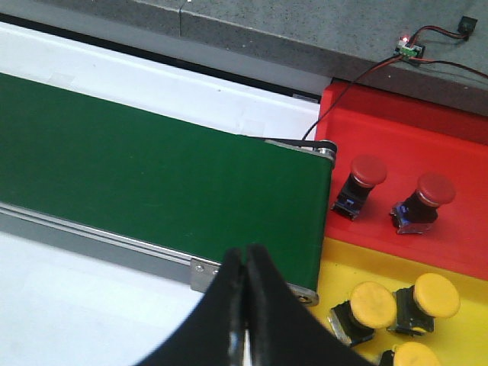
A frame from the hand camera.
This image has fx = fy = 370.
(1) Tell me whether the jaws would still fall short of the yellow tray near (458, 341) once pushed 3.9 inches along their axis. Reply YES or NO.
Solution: YES
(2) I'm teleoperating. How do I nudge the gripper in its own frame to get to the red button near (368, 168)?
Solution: right: 5.0 inches; down: 2.4 inches; forward: 10.6 inches
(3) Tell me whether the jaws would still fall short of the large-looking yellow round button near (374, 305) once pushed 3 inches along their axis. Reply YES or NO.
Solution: YES
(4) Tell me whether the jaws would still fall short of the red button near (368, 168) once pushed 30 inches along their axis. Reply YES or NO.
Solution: NO
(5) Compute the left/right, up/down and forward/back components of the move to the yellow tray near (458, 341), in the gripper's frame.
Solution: right: 8.2 inches; down: 8.4 inches; forward: 7.6 inches
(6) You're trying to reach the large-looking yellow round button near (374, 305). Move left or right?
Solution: right
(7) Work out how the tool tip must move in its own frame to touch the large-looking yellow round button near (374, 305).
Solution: right: 4.0 inches; down: 5.3 inches; forward: 5.9 inches
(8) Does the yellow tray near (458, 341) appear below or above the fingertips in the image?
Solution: below
